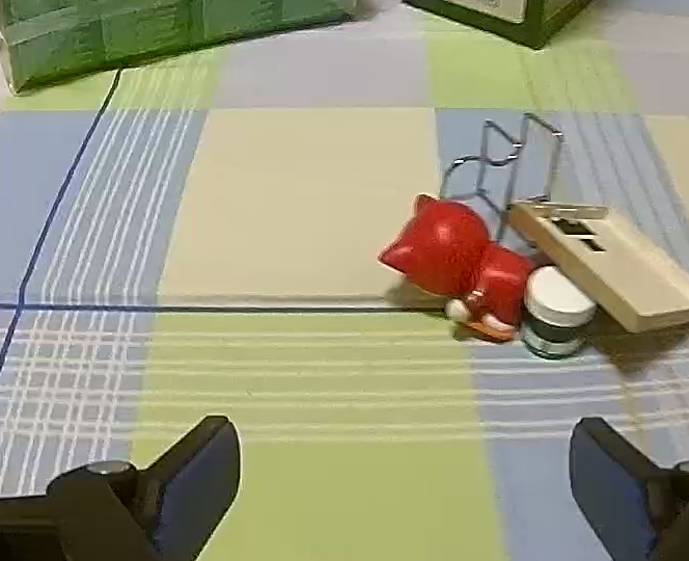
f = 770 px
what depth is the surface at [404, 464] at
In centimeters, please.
30.7

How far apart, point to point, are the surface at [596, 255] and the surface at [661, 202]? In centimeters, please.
9.8

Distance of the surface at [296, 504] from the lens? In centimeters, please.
29.3

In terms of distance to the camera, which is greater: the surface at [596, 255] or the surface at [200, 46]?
surface at [200, 46]

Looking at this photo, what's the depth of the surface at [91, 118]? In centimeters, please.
47.4

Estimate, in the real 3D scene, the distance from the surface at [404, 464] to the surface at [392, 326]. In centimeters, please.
7.6

